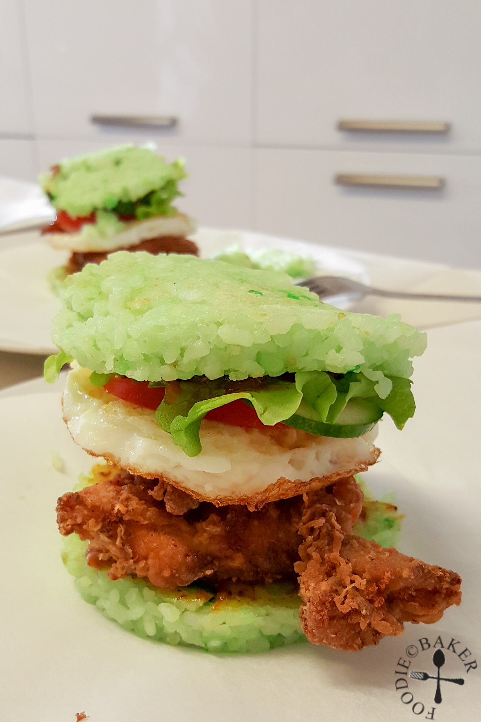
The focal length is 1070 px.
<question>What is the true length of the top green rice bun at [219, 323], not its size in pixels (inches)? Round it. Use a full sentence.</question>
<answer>The span of the top green rice bun at [219, 323] along its longest direction is 4 inches.</answer>
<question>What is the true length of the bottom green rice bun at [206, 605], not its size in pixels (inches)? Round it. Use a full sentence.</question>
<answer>The span of the bottom green rice bun at [206, 605] along its longest direction is 3 inches.</answer>
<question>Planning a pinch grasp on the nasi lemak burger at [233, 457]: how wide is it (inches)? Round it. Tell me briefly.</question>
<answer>The nasi lemak burger at [233, 457] is roughly 4 inches across.</answer>
